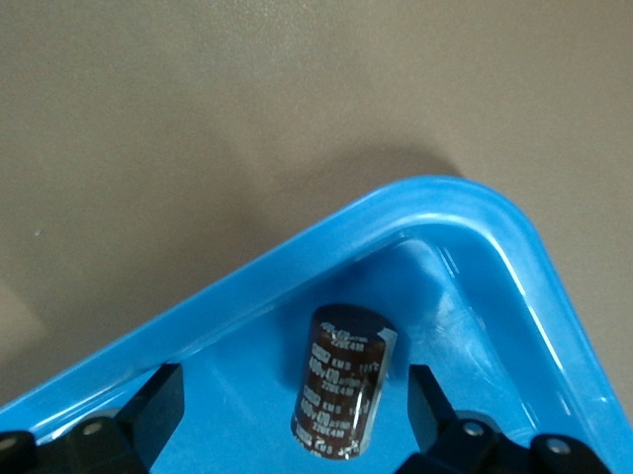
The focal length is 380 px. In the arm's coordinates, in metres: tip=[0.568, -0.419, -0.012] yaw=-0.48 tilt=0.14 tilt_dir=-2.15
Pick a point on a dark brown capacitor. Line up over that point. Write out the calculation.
Dark brown capacitor: at (341, 396)
Where the gripper would land: (295, 385)
Offset right in the picture ≈ 0.018 m
Offset up in the picture ≈ 0.019 m (as if seen from straight overhead; perspective puts the point's pixel below the landing spot)
Picture right, in the arm's axes = (cos(yaw), sin(yaw)) = (cos(-0.48), sin(-0.48)) = (0.887, -0.462)
Picture up, in the arm's axes = (-sin(yaw), cos(yaw)) = (0.462, 0.887)
Move = offset right × picture right + offset up × picture up = 0.018 × (0.887, -0.462) + 0.019 × (0.462, 0.887) = (0.025, 0.009) m
Goal = tip + move = (0.568, -0.419) + (0.025, 0.009) = (0.593, -0.410) m
Distance to move = √(0.025² + 0.009²) = 0.027 m
Lined up to begin with (within 0.02 m)? 0.027 ≥ 0.02, so no
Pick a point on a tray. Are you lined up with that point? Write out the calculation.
Tray: at (297, 267)
Where the gripper would land: (295, 385)
Offset right in the picture ≈ 0.005 m
Offset up in the picture ≈ 0.064 m
Picture right, in the arm's axes = (cos(yaw), sin(yaw)) = (cos(-0.48), sin(-0.48)) = (0.887, -0.462)
Picture up, in the arm's axes = (-sin(yaw), cos(yaw)) = (0.462, 0.887)
Move = offset right × picture right + offset up × picture up = 0.005 × (0.887, -0.462) + 0.064 × (0.462, 0.887) = (0.034, 0.054) m
Goal = tip + move = (0.568, -0.419) + (0.034, 0.054) = (0.602, -0.365) m
Distance to move = √(0.034² + 0.054²) = 0.064 m
Lined up (within 0.02 m)? 0.064 ≥ 0.02, so no
